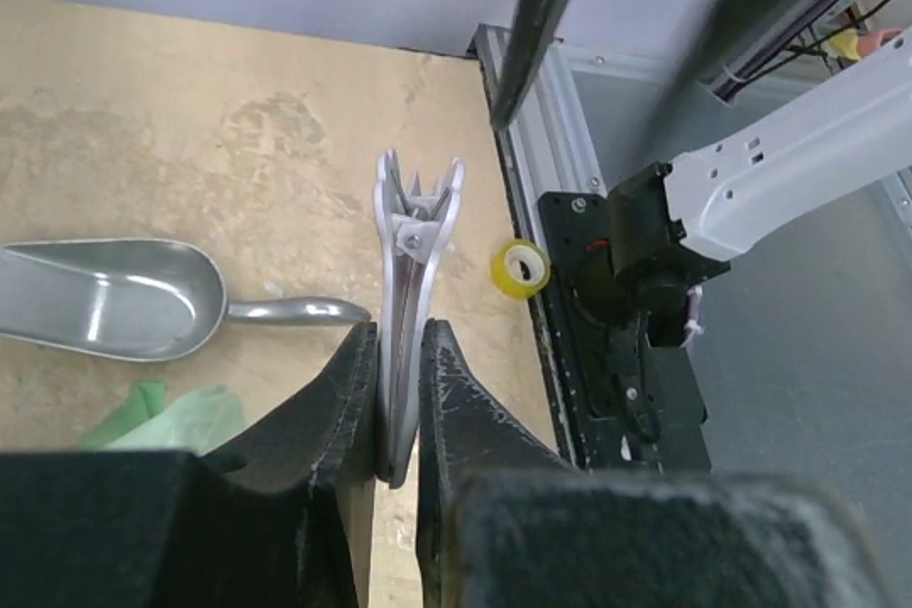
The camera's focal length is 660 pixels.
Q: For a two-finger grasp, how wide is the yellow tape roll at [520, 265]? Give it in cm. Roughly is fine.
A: 5 centimeters
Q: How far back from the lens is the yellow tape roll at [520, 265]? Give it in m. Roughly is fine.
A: 0.55 meters
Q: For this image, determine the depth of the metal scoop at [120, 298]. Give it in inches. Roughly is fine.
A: 17 inches
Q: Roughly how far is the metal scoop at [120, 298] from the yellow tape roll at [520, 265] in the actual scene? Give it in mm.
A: 304 millimeters
